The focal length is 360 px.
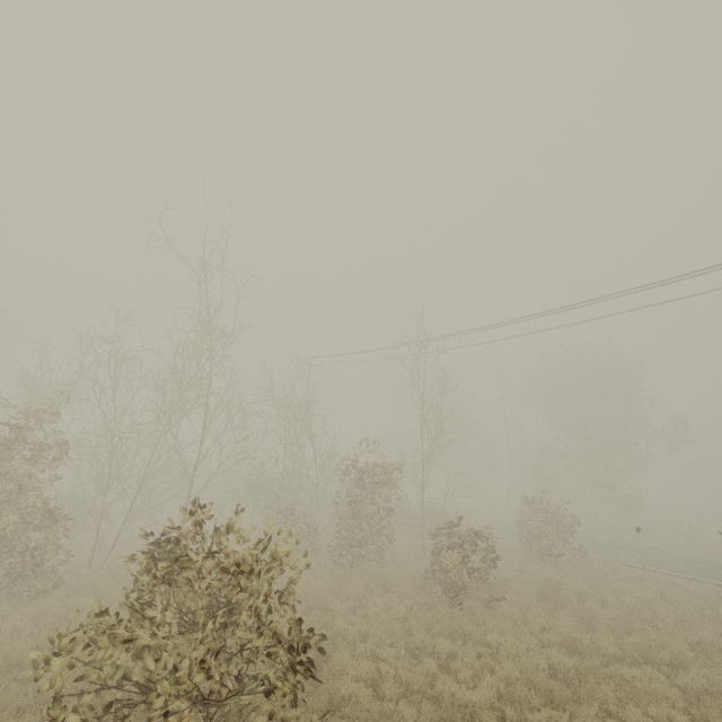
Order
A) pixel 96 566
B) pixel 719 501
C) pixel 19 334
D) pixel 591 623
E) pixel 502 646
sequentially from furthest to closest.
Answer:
pixel 719 501
pixel 19 334
pixel 96 566
pixel 591 623
pixel 502 646

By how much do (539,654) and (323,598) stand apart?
20.3 ft

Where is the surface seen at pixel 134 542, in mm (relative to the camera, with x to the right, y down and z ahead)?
(-10162, 8135, 16219)

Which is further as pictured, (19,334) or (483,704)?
(19,334)

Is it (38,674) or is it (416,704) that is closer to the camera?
(38,674)

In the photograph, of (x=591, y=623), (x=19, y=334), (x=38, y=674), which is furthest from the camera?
(x=19, y=334)

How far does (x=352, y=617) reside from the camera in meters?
10.0

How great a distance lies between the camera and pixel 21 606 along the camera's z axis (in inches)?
380

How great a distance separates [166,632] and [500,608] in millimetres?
11077

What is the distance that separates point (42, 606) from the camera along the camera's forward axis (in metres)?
9.03

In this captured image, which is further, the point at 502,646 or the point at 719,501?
the point at 719,501

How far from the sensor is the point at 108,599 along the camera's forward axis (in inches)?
416

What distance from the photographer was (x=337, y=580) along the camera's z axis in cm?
1301

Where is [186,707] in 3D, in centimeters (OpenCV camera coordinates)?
(-190, 378, 393)

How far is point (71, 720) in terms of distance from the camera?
12.1 feet

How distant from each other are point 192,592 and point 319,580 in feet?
26.9

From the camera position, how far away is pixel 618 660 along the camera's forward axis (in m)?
8.87

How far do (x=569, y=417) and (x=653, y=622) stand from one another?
861 inches

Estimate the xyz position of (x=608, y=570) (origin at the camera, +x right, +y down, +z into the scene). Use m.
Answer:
(11.03, 9.32, 16.08)

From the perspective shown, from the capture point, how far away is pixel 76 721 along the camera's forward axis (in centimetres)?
370

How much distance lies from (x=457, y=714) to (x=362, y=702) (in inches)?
69.7
